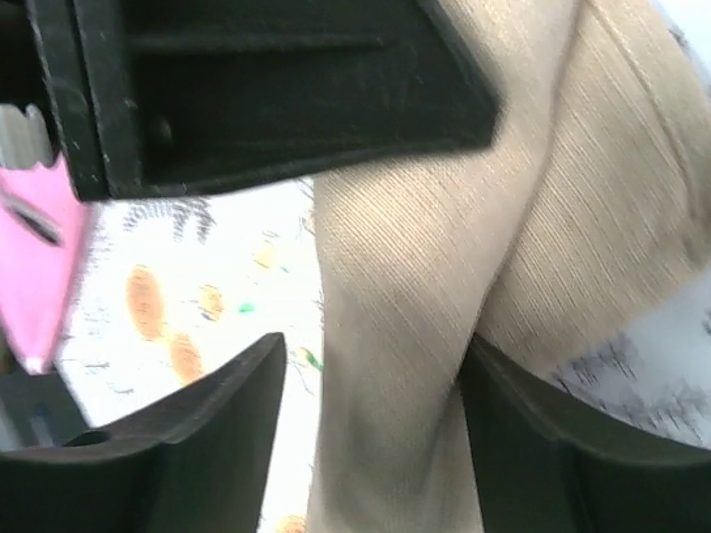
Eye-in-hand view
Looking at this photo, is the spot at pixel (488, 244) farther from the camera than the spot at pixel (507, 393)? yep
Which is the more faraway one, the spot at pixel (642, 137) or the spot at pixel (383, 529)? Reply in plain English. Of the pair the spot at pixel (642, 137) and the spot at pixel (383, 529), the one farther out is the spot at pixel (383, 529).
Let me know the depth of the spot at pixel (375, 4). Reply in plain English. Looking through the camera, the spot at pixel (375, 4) is about 93 mm away.
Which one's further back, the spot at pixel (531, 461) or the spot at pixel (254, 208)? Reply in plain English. In terms of distance to the camera, between the spot at pixel (531, 461) and the spot at pixel (254, 208) the larger belongs to the spot at pixel (254, 208).
